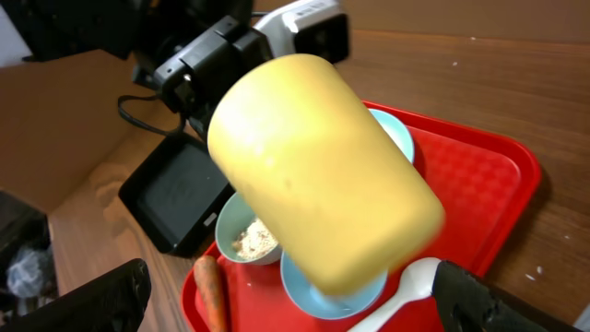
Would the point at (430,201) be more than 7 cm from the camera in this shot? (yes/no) yes
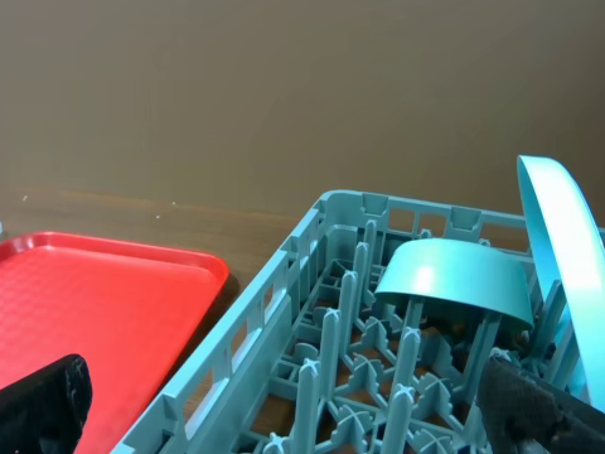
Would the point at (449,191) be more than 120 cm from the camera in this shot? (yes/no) no
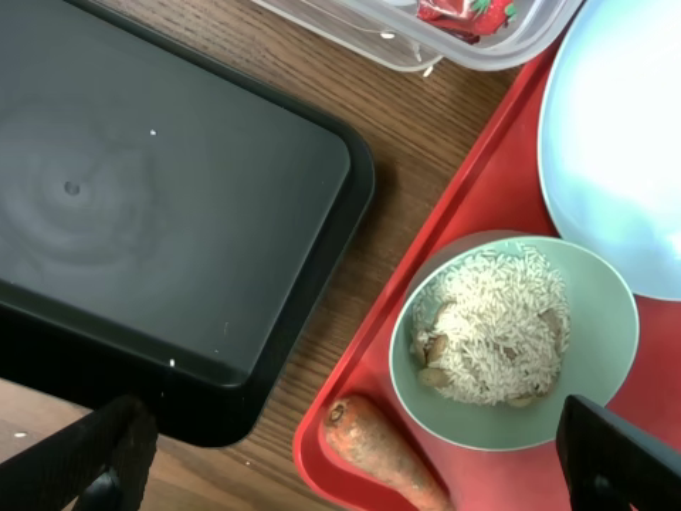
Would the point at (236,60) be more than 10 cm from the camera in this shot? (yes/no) yes
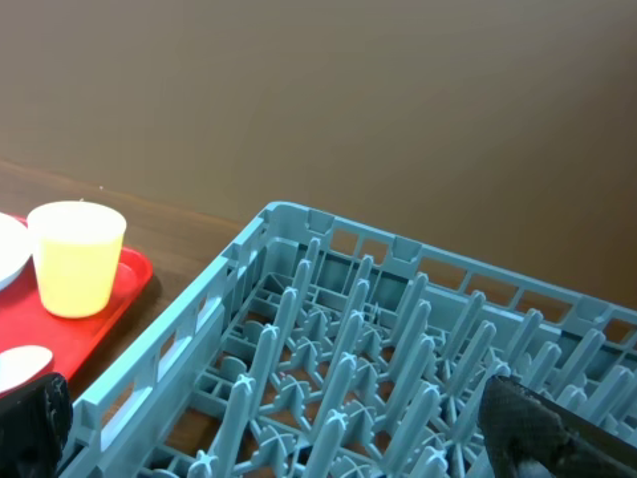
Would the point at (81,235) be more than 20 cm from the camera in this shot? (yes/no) yes
